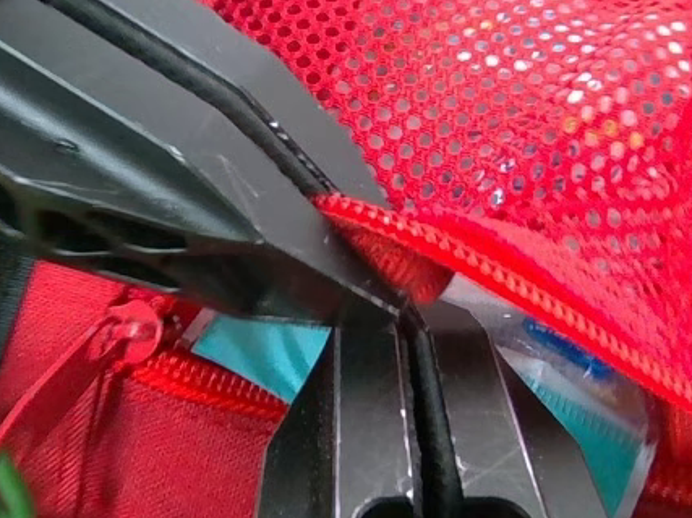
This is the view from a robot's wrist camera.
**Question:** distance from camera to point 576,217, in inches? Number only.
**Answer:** 4.3

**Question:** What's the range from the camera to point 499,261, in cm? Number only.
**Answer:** 7.3

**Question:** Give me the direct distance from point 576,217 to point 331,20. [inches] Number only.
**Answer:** 2.5

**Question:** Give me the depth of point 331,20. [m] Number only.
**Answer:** 0.132

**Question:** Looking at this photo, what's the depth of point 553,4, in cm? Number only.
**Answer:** 13.4

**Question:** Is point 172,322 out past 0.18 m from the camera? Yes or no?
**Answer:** no

